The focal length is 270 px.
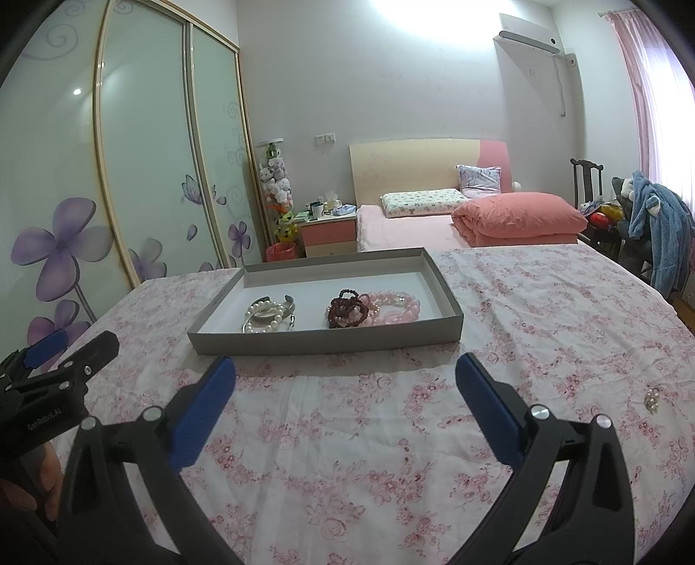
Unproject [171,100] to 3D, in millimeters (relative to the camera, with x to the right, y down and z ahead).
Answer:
(-1021, -1072, 1021)

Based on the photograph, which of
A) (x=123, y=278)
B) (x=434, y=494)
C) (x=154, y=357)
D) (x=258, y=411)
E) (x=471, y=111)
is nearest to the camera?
(x=434, y=494)

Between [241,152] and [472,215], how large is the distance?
6.145ft

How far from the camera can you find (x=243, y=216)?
201.6 cm

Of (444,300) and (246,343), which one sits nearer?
(246,343)

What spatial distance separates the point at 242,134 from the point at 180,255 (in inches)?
52.87

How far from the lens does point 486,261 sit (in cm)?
43.7

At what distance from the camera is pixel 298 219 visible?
2.084 metres

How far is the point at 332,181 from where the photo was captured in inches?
88.50

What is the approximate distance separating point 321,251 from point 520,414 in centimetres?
217.3

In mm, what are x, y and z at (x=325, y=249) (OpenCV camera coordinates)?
(-167, -283, 2186)

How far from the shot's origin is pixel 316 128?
2.040 metres

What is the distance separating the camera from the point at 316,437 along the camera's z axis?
7.57 inches

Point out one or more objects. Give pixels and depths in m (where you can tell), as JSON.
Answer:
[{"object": "dark red bead bracelet", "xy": [345, 306]}, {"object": "pink bead bracelet", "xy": [395, 306]}, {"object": "shallow grey tray", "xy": [326, 341], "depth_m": 0.275}]

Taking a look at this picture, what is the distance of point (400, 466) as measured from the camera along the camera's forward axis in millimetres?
160

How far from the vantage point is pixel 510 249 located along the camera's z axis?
1.568ft

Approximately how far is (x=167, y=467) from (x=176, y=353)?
0.334 m

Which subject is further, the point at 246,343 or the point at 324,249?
the point at 324,249
